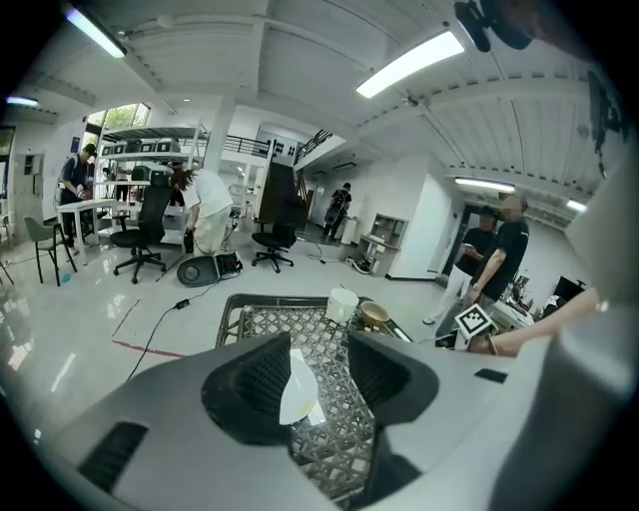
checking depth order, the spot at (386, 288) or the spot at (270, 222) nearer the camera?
the spot at (386, 288)
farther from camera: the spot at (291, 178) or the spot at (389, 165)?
the spot at (291, 178)
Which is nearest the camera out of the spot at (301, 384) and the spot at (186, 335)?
the spot at (301, 384)
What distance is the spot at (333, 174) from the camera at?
5.64 m
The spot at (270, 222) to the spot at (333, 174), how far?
3.35 m
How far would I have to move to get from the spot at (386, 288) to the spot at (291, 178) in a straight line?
6.34 m
